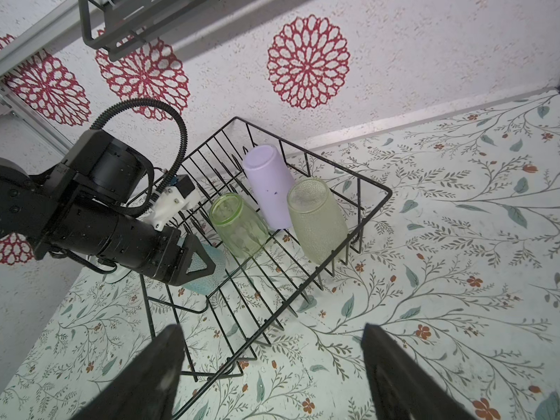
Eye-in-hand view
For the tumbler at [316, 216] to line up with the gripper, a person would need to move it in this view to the left.
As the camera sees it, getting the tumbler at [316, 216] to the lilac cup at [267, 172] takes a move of 0.062 m left, 0.059 m up and 0.068 m forward.
